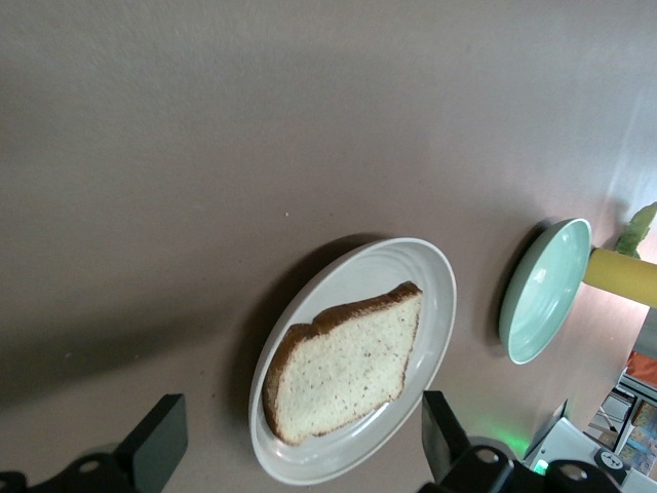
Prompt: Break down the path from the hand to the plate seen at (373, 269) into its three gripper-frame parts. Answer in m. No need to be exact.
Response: Right: 0.04 m, then up: 0.04 m, then forward: 0.13 m

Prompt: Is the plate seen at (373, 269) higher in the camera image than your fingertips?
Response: Yes

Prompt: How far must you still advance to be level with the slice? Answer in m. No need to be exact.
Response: 0.12 m

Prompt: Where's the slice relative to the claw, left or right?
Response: Right

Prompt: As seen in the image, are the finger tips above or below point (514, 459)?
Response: Above

